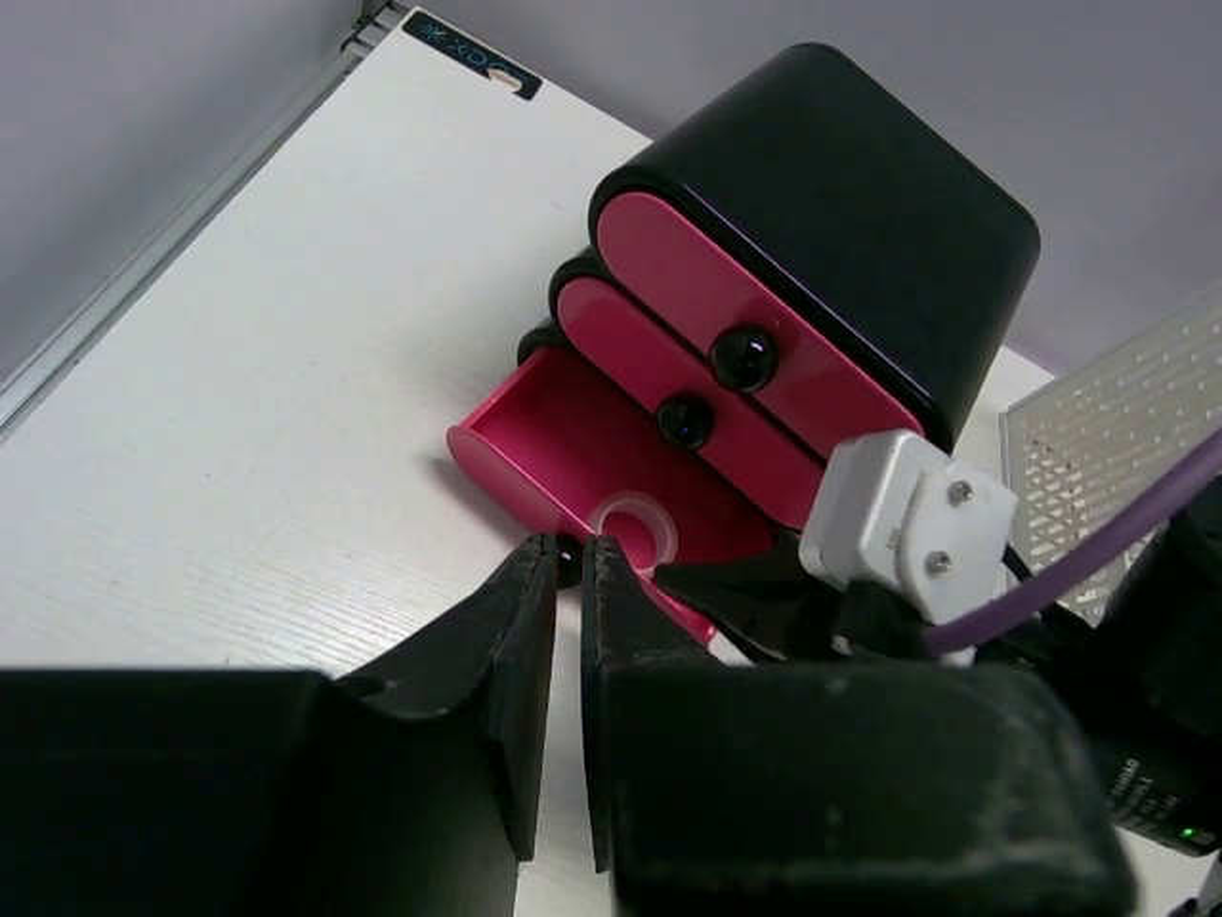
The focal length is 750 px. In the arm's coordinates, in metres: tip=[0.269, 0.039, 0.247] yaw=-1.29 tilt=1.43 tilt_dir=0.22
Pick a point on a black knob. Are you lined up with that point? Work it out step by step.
Black knob: at (745, 354)
Where the gripper would land if it went straight down: (380, 750)
Error right in the picture: about 0.106 m
Error up in the picture: about 0.140 m
Picture right, in the arm's axes = (cos(yaw), sin(yaw)) = (cos(-1.29), sin(-1.29)) = (0.277, -0.961)
Picture up, in the arm's axes = (-sin(yaw), cos(yaw)) = (0.961, 0.277)
Move = error right * picture right + error up * picture up = 0.106 * (0.277, -0.961) + 0.140 * (0.961, 0.277) = (0.164, -0.063) m
Target = tip + move = (0.269, 0.039) + (0.164, -0.063) = (0.433, -0.024) m
Distance to move = sqrt(0.164^2 + (-0.063)^2) = 0.176 m
Lined up (within 0.02 m)? 0.176 >= 0.02, so no
